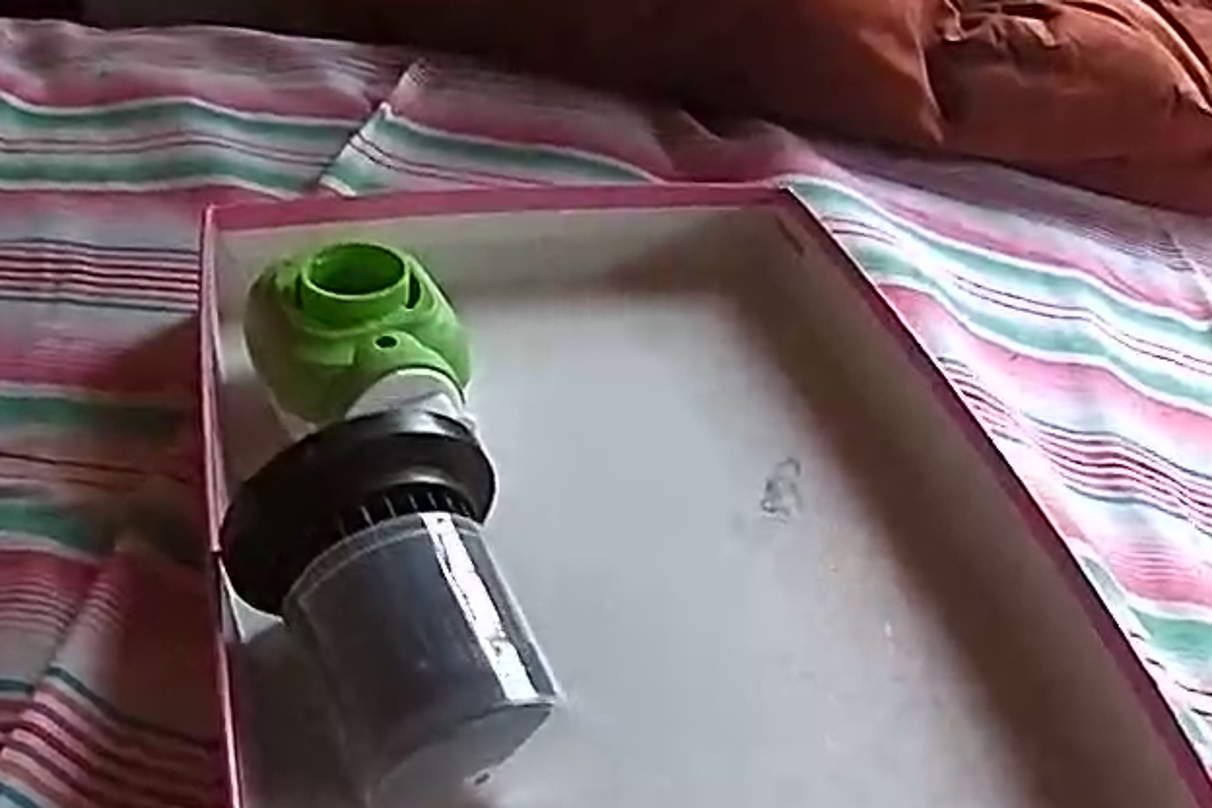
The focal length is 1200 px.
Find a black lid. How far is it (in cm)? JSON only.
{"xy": [336, 482], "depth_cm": 22.4}
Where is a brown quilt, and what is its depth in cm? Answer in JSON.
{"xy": [1102, 8], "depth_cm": 46.6}
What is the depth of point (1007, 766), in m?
0.244
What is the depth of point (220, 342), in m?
0.329
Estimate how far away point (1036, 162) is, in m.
0.462
